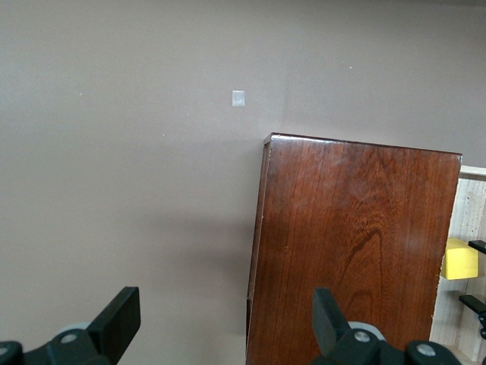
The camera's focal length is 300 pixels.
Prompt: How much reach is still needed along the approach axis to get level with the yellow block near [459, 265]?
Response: Roughly 275 mm.

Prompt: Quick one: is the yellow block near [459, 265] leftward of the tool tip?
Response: No.

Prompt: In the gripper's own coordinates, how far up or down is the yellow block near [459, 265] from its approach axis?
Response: Down: 84 mm.

